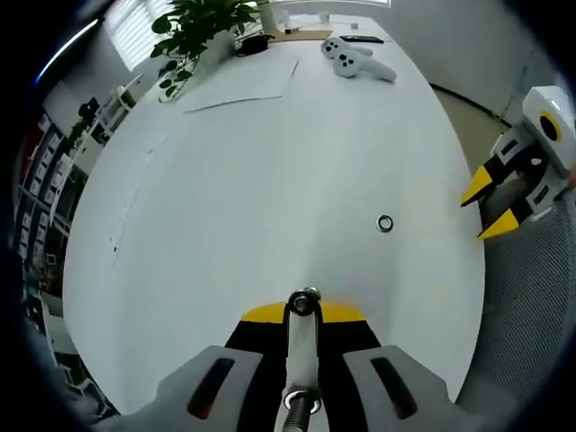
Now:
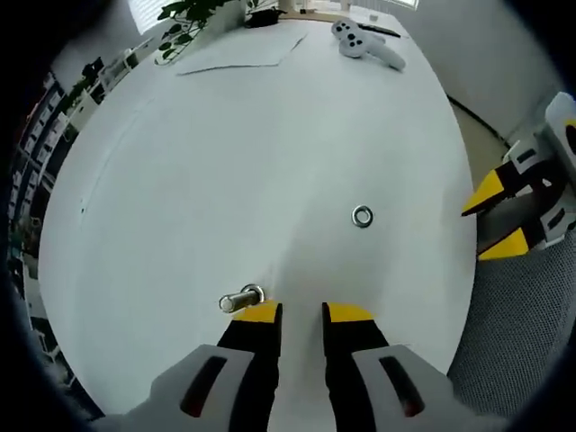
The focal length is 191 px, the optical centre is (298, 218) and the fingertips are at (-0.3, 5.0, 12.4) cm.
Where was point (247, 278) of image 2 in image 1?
[286, 289]
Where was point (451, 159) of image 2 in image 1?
[447, 156]
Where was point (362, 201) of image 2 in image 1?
[381, 210]
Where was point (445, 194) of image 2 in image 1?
[447, 188]
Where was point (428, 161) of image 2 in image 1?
[428, 164]
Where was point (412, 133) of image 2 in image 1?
[411, 142]
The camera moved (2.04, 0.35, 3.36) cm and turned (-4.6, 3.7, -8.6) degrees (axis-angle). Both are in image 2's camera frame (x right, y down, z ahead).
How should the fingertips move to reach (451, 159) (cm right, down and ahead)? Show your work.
Same point in image 1: (447, 156)
Lens distortion: too large to triangulate
Depth by eye: about 18.1 cm
Right of the camera: about 20.2 cm
Down from the camera: about -7.8 cm
Offset = (right, down, depth) - fingertips = (20.2, -7.8, 18.1) - (-0.3, 5.0, 12.4) = (20.5, -12.8, 5.7) cm
Is that point where the fingertips would close? no
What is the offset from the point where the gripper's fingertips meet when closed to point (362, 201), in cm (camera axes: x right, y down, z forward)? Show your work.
Same point in image 1: (381, 210)
Lens distortion: small
Without the rotation = (381, 210) rotated by (4.6, -3.7, 8.6) degrees = (368, 206)
Parallax in x = 368 - 362 = 6 px, too small to triangulate
Depth by eye: about 16.6 cm
Right of the camera: about 5.9 cm
Down from the camera: about -1.6 cm
Offset = (right, down, depth) - fingertips = (5.9, -1.6, 16.6) - (-0.3, 5.0, 12.4) = (6.2, -6.6, 4.2) cm
Is that point where the fingertips would close? no
